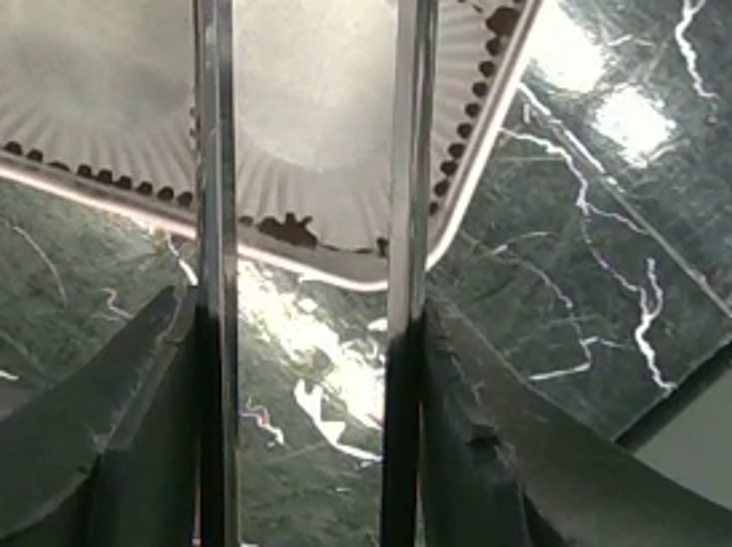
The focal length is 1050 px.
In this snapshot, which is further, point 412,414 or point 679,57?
point 679,57

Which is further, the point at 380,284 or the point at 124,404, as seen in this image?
the point at 380,284

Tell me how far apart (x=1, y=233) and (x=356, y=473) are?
0.405 feet

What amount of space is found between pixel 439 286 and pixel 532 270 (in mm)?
27

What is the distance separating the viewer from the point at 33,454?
8.7 centimetres

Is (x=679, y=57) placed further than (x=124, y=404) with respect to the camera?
Yes

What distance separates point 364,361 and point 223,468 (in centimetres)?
16.9

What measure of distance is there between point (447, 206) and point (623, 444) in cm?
12.4

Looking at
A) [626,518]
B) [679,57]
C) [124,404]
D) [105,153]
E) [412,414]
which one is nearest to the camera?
[626,518]

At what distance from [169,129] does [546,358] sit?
0.133 metres

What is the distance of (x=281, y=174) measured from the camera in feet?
0.797

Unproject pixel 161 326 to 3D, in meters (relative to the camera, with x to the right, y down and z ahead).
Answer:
(-0.025, 0.006, 0.127)

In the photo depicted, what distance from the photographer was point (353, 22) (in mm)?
237

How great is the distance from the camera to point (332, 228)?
0.243 metres

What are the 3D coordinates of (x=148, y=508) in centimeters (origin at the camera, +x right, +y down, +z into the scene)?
(-1.6, 1.7, 7.7)

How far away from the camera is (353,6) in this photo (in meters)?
0.234

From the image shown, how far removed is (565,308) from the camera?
0.300m

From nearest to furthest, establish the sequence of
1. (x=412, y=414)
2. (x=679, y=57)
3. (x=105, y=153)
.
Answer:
(x=412, y=414) < (x=105, y=153) < (x=679, y=57)

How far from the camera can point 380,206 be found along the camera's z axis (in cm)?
24.8

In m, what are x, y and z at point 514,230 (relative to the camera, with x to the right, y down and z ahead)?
(0.040, -0.012, 0.289)

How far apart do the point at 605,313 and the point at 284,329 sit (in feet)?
0.300

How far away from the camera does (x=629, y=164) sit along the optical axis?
0.285m

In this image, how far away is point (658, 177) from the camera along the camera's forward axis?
0.944 feet
